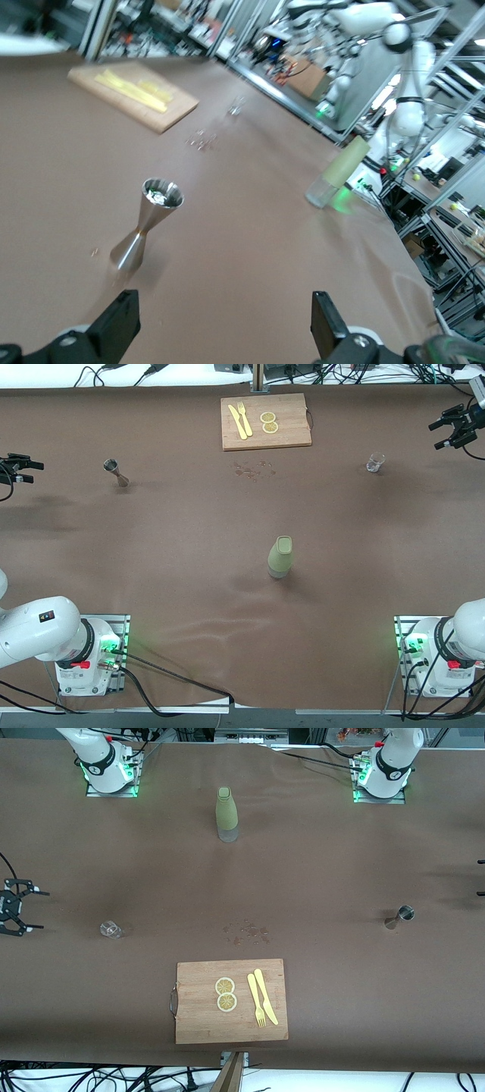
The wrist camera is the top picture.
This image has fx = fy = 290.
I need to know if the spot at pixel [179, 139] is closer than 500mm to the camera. No
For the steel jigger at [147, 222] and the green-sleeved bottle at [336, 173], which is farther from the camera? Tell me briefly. Probably the green-sleeved bottle.
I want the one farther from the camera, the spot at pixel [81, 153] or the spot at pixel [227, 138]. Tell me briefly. The spot at pixel [227, 138] is the farther one.
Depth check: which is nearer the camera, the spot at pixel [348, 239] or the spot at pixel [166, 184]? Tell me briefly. the spot at pixel [166, 184]
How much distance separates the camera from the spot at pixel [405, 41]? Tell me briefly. 1120mm.
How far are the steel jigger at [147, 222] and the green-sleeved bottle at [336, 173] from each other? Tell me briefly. I'd say 629mm.
